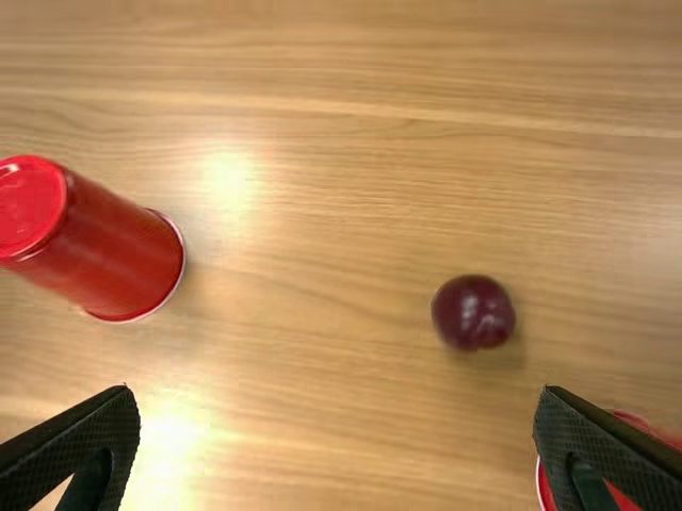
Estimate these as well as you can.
1. i need the depth for the spot at (424, 381)
In centimetres, please.
28.8 cm
2. i need the depth for the dark red ball at (473, 313)
In centimetres, please.
25.9 cm
3. i need the depth for the spot at (546, 50)
In centimetres, please.
36.0 cm
4. i need the depth for the spot at (340, 437)
In centimetres, please.
28.2 cm
5. i need the depth for the spot at (405, 132)
In centimetres, please.
34.6 cm
6. i need the depth for the spot at (253, 273)
In centimetres, please.
32.0 cm
7. Along the viewing direction, how far away is the spot at (423, 294) (centimetres)?
30.6 cm
8. Give me the depth of the spot at (378, 322). In centimetres, please.
30.3 cm
